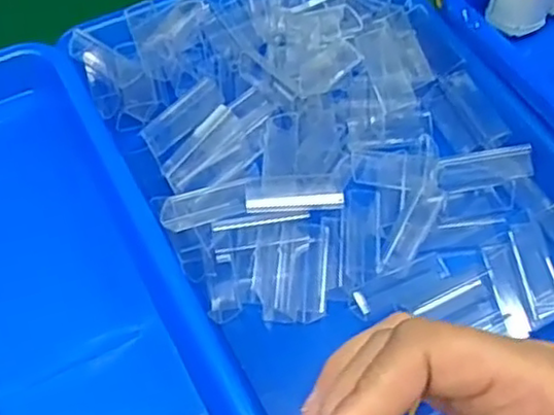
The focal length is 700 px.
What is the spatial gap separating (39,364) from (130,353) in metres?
0.05

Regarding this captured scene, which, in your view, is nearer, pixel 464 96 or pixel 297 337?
pixel 297 337

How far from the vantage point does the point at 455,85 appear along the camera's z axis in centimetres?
46.1

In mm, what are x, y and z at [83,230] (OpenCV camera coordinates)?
(-116, 14, 415)

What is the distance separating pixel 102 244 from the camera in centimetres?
40.8

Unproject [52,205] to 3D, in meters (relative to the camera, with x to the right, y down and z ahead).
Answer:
(-0.140, -0.001, 0.427)

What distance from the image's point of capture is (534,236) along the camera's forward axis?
40.7cm

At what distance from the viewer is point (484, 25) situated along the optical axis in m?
0.46

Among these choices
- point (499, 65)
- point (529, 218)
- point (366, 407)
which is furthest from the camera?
point (499, 65)

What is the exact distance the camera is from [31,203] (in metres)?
0.43

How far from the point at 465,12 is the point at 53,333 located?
0.33m

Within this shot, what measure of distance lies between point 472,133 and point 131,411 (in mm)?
267

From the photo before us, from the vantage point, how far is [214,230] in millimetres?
393

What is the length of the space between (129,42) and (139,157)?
3.23 inches

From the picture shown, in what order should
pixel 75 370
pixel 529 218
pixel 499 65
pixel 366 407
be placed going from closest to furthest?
pixel 366 407, pixel 75 370, pixel 529 218, pixel 499 65

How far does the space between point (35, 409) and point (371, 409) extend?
0.22 m

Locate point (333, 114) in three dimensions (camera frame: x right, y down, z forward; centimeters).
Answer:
(3.5, -5.7, 43.5)

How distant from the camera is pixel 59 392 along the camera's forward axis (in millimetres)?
357

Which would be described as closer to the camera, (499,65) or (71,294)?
(71,294)

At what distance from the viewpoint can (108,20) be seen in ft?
1.52

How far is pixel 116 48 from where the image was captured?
455 millimetres

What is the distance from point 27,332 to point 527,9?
0.38m
